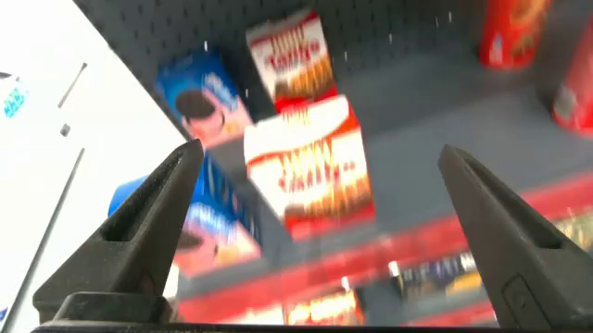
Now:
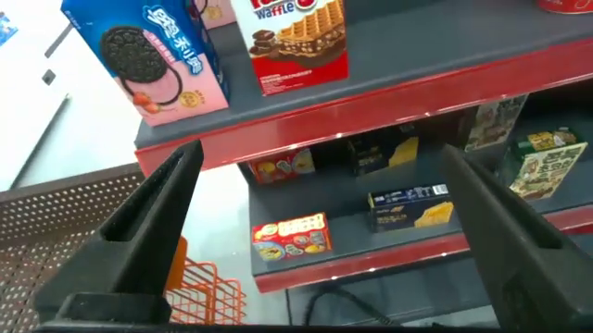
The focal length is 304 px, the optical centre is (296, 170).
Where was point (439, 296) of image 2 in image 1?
out of view
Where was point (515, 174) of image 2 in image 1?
hidden
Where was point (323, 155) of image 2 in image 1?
hidden
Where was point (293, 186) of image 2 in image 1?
hidden
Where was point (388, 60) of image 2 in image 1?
[411, 195]
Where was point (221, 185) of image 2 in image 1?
hidden
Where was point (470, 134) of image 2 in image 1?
hidden
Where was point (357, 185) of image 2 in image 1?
hidden
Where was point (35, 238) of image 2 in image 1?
out of view
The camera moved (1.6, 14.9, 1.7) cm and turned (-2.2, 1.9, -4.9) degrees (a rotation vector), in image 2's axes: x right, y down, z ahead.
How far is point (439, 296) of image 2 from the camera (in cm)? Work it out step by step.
Match in image 1: out of view, so can't triangulate
Depth ≈ 98.2 cm
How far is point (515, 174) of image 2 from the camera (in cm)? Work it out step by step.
Match in image 1: hidden, so can't triangulate
Depth ≈ 58.3 cm
